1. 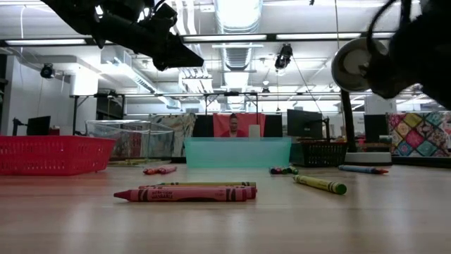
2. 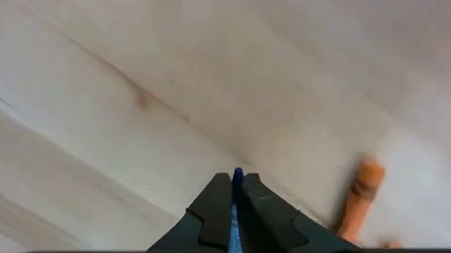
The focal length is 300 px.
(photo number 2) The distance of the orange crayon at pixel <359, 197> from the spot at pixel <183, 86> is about 0.082 m.
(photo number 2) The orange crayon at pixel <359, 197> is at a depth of 0.122 m.
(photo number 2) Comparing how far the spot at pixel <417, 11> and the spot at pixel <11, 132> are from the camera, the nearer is the spot at pixel <417, 11>.
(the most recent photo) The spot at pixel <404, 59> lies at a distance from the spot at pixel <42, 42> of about 0.129 m.
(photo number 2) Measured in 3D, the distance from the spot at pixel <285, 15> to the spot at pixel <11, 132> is 0.122 m.
